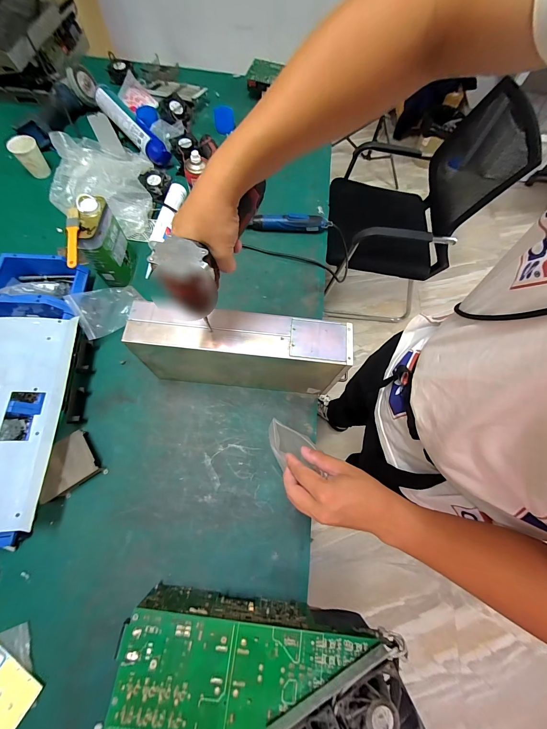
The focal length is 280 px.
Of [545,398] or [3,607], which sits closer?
[545,398]

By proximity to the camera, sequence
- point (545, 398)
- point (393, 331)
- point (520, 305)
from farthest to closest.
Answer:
1. point (393, 331)
2. point (520, 305)
3. point (545, 398)

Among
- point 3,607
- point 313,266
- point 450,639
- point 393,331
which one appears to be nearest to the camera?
point 3,607

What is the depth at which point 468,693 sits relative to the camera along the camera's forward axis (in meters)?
1.07

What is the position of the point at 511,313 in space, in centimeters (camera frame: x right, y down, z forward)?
(21.6, -4.6, 25.9)

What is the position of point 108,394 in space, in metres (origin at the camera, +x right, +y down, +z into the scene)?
(-0.377, 0.070, 0.651)

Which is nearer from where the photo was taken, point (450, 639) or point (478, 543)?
point (478, 543)

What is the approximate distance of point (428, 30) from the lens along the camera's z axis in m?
0.22

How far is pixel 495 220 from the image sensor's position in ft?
6.17

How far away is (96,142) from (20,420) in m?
0.83

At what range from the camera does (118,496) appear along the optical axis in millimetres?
579

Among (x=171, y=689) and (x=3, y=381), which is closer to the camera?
(x=171, y=689)

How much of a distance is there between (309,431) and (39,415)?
55.4cm

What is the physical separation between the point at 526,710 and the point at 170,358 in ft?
5.92

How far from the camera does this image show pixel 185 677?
1.332 feet

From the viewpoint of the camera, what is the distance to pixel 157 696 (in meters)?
0.40

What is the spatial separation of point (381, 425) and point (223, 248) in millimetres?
401

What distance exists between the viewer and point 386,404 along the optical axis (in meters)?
0.49

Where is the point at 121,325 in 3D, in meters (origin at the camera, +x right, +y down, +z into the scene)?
(-0.373, -0.096, 0.701)

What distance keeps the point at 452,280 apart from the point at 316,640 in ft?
6.23

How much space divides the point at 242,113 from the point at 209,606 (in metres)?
1.46

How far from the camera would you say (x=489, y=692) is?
1.07 meters

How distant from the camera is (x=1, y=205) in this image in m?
0.82
